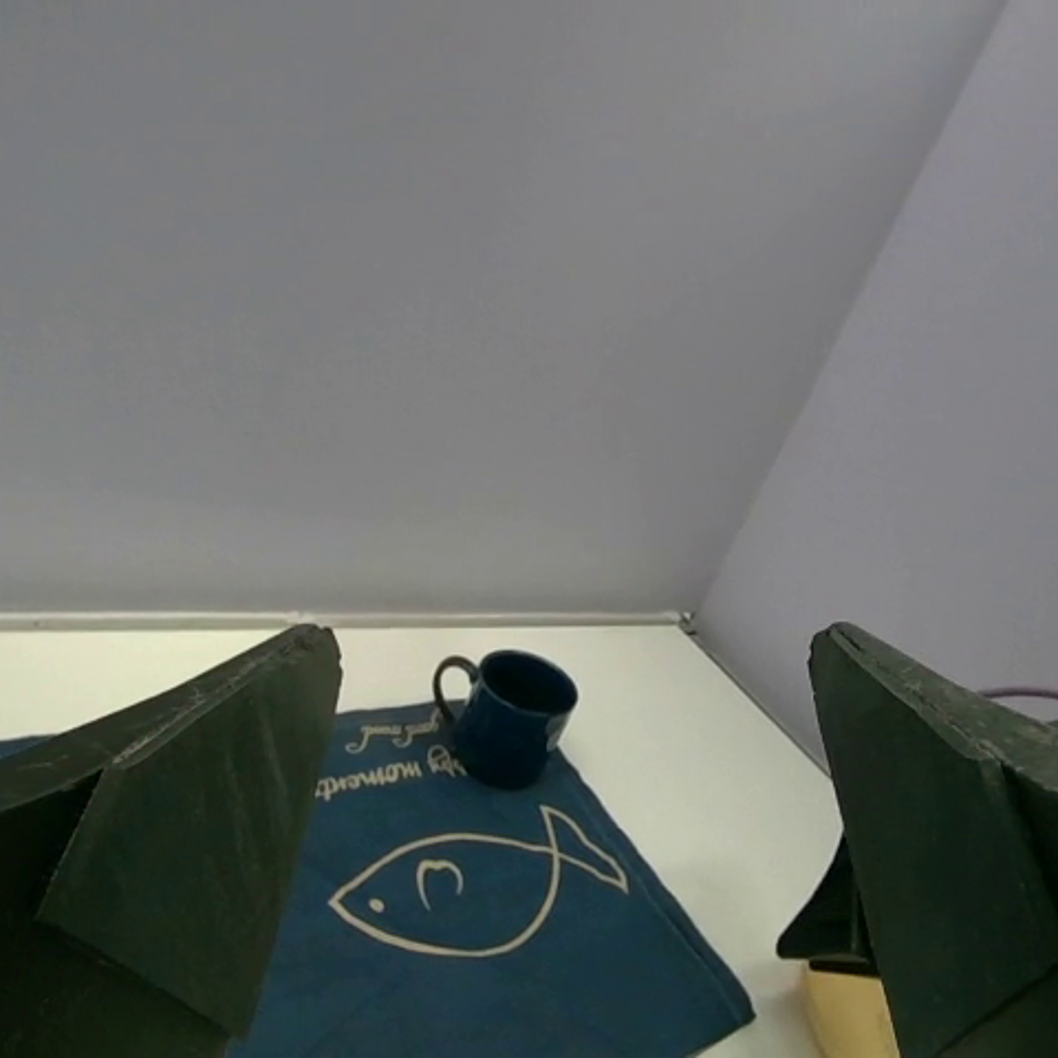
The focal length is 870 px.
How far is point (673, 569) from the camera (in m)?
1.119
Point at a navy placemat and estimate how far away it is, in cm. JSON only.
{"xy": [472, 920], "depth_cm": 59.2}
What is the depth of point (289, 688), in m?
0.128
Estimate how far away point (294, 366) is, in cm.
70.5
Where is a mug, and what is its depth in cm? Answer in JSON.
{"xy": [521, 704], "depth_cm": 76.4}
